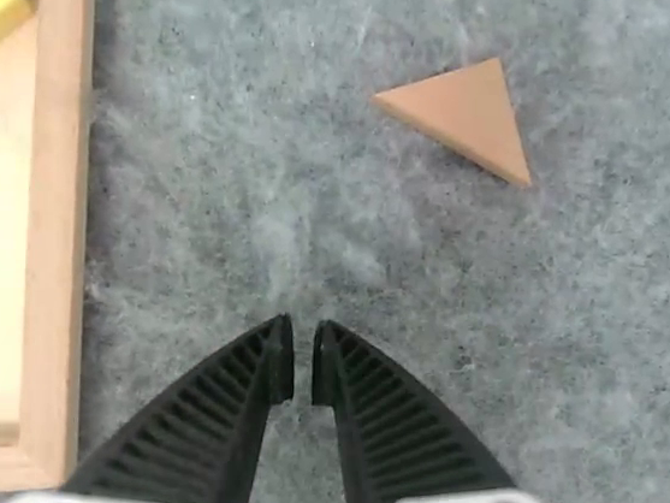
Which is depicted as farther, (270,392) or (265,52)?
(265,52)

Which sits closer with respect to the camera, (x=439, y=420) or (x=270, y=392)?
(x=439, y=420)

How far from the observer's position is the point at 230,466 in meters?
0.088

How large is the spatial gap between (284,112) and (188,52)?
0.029 meters

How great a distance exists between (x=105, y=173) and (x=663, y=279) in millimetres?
154

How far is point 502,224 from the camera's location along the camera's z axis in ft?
0.490

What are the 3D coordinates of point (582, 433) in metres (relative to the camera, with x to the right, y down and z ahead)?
(0.068, 0.050, 0.149)

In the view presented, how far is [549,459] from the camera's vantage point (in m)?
0.147

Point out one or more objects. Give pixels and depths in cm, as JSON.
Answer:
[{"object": "tan triangle", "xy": [468, 118], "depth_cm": 14.1}]

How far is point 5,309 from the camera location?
127mm

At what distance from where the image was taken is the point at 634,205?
0.511 ft

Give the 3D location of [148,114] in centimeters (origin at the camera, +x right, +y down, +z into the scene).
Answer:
(-4.7, -3.4, 13.7)

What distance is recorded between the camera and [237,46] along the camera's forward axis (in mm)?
141

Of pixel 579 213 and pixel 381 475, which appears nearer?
pixel 381 475

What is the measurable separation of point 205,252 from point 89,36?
0.058 meters

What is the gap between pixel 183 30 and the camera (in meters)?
0.139

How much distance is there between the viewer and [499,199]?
0.150m

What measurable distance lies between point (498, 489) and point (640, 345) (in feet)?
0.312
